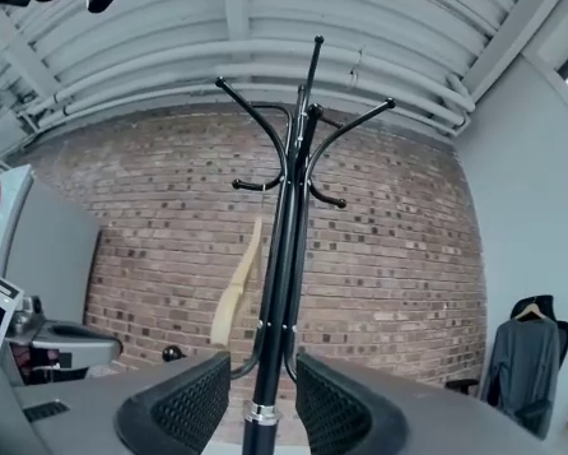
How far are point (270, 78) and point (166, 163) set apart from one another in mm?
917

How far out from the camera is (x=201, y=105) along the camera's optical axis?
52.72 inches

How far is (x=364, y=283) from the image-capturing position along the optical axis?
0.96m

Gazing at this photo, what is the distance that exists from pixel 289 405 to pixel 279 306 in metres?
0.89

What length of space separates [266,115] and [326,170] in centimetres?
61.2

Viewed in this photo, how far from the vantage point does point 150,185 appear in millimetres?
1035

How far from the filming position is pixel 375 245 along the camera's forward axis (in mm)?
1041

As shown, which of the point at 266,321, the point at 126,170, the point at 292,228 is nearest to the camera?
the point at 266,321

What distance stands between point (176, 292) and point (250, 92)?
4.759ft

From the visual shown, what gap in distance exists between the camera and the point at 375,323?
89.1 centimetres

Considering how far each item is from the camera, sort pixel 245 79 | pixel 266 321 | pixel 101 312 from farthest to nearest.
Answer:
1. pixel 245 79
2. pixel 101 312
3. pixel 266 321

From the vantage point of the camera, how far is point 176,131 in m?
1.21

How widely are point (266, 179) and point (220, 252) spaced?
49.9 centimetres

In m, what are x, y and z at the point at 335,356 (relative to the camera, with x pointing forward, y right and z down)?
(0.815, 0.270, 0.627)

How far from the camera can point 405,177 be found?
1.25 meters

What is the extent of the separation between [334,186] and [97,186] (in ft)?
5.22

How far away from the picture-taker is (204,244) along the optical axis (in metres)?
0.94

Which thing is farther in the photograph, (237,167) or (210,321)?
(237,167)

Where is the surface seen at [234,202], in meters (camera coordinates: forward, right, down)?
(1.045, -0.268, -0.144)

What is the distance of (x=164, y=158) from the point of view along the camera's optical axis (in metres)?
1.12

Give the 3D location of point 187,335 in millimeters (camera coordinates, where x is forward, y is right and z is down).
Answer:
(772, -467, 521)

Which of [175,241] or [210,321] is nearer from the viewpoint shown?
[210,321]
